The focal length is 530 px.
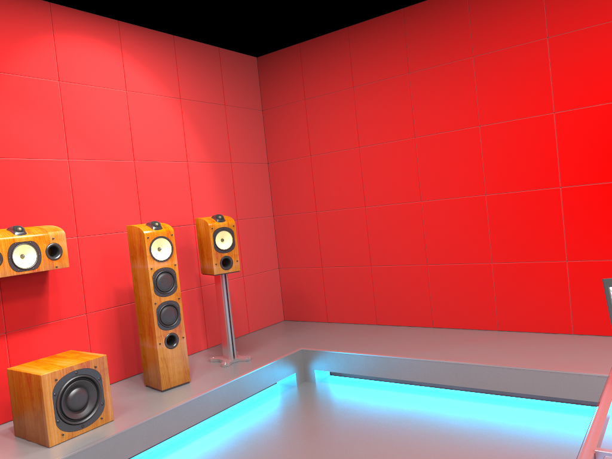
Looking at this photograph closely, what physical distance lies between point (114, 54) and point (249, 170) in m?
1.52

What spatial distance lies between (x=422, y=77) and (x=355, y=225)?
1301 millimetres

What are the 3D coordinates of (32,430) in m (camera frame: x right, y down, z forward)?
(-1.37, 1.01, 2.65)

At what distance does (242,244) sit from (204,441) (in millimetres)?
1926

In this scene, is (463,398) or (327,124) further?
(327,124)

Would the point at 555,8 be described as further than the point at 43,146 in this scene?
Yes

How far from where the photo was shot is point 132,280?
133 inches

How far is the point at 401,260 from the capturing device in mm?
4286

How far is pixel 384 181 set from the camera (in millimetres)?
4314

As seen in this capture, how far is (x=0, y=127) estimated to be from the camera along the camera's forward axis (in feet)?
10.1

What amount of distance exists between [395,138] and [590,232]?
1558 millimetres

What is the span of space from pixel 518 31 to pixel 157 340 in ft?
10.3

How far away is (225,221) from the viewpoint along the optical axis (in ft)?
12.2

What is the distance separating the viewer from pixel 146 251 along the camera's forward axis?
10.6ft

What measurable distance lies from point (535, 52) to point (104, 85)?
294 centimetres

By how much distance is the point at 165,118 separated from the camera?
405cm

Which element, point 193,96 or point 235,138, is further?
point 235,138

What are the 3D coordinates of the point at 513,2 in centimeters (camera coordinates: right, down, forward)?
(142, -155, 363)

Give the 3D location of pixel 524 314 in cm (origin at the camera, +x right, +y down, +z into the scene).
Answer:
(155, 60, 377)

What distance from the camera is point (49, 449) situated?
2.56m

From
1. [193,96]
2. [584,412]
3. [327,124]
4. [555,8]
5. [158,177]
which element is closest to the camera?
[584,412]

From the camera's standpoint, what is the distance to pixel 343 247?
15.1 feet

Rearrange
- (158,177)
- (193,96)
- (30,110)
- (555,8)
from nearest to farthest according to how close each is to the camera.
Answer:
(30,110) < (555,8) < (158,177) < (193,96)
